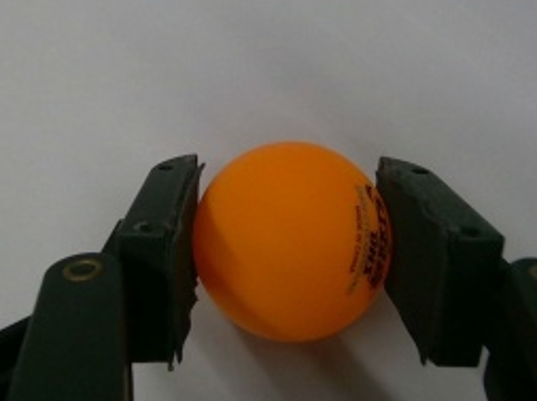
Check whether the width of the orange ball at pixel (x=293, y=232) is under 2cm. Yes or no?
no

